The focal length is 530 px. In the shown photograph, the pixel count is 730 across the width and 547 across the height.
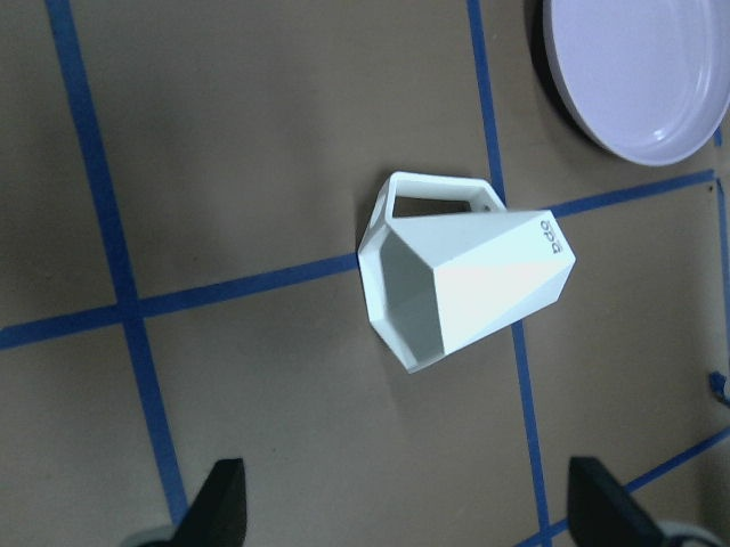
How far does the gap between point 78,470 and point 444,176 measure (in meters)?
0.261

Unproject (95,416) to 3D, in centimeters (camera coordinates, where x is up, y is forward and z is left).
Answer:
(-7.1, 26.1, 13.6)

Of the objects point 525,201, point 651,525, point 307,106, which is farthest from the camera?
point 525,201

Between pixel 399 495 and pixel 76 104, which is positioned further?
pixel 399 495

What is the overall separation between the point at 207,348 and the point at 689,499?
1.484ft

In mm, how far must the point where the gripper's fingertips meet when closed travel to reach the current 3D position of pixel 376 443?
177

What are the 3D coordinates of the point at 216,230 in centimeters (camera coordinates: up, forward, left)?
(2.2, 28.0, 8.2)

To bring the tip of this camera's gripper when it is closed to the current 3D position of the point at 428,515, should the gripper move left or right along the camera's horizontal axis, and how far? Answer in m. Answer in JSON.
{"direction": "right", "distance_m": 0.027}

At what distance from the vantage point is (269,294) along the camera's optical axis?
0.966 feet

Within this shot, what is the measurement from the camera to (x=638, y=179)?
414 mm

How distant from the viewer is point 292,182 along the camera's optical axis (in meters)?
0.296

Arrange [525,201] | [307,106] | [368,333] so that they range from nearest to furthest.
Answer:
[307,106], [368,333], [525,201]

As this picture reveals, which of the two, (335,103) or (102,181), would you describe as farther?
(335,103)

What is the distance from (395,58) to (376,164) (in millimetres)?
65

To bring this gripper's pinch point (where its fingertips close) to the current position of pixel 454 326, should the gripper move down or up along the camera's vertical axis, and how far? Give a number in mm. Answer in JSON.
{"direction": "up", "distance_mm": 32}

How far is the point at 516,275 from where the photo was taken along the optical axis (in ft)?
0.922

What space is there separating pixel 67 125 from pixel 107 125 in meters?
0.017

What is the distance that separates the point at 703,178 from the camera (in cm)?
44.9

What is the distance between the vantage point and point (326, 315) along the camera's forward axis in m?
0.310

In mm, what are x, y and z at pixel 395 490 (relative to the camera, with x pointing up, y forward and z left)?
(-140, 339, -16)

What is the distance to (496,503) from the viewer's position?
0.376 metres

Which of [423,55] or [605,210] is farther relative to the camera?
[605,210]

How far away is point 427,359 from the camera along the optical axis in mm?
277

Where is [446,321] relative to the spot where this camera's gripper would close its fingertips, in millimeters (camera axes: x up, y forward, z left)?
(34, 97, -25)

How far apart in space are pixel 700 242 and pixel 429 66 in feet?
0.973

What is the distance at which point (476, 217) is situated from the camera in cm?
29.1

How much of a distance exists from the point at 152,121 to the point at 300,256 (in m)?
0.103
